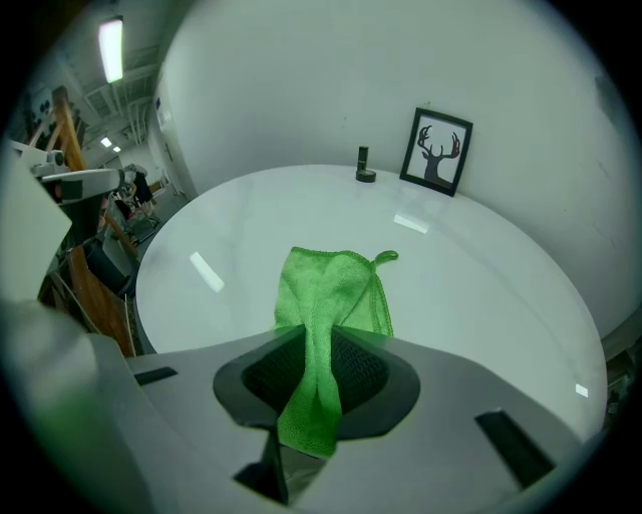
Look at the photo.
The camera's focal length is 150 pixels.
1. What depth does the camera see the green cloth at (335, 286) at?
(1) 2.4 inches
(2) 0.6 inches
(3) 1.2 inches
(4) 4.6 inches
(4)
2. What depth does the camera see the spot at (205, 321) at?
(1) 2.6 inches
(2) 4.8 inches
(2)
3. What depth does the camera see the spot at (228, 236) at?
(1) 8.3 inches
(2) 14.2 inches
(1)
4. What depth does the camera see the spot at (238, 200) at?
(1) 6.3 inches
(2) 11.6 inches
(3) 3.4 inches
(2)
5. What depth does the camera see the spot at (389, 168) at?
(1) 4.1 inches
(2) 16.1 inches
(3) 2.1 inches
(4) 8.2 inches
(2)
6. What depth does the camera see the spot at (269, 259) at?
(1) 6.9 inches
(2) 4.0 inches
(1)
